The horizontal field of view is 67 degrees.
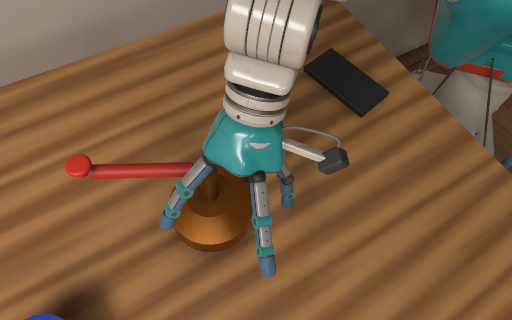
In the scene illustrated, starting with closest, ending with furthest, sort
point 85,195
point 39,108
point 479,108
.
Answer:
point 85,195 < point 39,108 < point 479,108

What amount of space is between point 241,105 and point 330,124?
11.82 inches

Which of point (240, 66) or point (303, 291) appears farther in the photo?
point (303, 291)

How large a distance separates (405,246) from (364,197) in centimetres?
8.3

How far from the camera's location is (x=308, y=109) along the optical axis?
2.040 feet

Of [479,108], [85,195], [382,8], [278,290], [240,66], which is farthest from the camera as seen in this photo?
[382,8]

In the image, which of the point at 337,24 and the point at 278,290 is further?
the point at 337,24

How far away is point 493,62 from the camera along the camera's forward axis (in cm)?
86.7

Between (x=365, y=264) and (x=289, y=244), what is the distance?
0.10 meters

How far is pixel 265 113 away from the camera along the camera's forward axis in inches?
13.37

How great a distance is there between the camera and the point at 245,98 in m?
0.33

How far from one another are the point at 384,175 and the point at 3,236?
0.52 meters

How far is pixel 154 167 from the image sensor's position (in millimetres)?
405

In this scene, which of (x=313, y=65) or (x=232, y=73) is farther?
(x=313, y=65)

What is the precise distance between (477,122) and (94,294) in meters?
1.08

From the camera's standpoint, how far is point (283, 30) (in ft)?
0.96

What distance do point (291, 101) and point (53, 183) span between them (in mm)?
371

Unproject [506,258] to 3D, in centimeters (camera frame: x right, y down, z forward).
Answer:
(33.3, 13.1, 51.6)

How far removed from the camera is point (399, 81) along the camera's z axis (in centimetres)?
66.3

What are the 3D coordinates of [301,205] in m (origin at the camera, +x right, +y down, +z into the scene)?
(0.063, 0.063, 0.537)

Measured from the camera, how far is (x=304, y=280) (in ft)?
1.60

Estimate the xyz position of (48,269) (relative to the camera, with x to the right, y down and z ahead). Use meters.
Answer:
(-0.254, 0.134, 0.475)

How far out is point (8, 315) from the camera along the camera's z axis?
447mm
